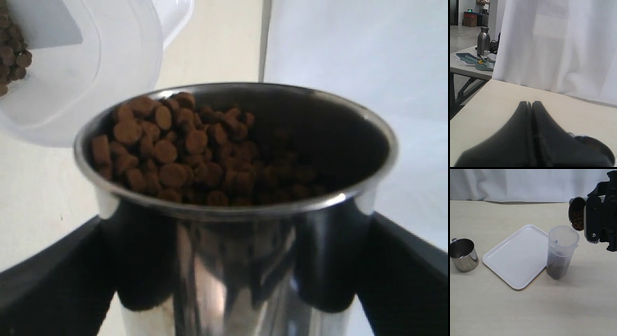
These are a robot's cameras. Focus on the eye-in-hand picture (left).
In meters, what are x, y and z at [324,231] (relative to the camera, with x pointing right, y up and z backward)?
(0.023, -0.018, -0.078)

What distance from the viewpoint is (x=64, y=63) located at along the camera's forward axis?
19.2cm

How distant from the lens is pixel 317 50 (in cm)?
46.9

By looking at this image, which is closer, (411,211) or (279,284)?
(279,284)

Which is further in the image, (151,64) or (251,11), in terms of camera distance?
(251,11)

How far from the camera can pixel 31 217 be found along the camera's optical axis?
28.2 cm

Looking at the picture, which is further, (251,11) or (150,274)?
(251,11)

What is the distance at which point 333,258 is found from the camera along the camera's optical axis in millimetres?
84

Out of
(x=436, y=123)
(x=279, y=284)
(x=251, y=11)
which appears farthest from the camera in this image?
(x=251, y=11)

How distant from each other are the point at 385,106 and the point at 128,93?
0.359 m

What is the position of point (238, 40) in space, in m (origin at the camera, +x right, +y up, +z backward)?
(0.021, 0.162, -0.492)

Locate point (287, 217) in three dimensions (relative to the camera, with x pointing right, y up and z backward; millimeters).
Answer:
(13, -13, -71)

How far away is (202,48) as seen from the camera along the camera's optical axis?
43.3 cm

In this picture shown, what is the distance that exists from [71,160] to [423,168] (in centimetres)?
38.5

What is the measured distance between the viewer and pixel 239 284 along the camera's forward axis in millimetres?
77

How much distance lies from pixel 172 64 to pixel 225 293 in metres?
0.348

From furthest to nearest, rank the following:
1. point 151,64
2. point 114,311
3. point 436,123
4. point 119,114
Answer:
1. point 436,123
2. point 114,311
3. point 151,64
4. point 119,114

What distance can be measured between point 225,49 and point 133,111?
37.2cm

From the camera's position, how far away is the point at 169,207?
2.79 inches

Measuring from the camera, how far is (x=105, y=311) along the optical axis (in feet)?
0.332

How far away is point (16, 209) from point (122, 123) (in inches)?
8.16

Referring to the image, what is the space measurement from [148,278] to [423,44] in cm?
42.7

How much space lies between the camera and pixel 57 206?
30.0 centimetres
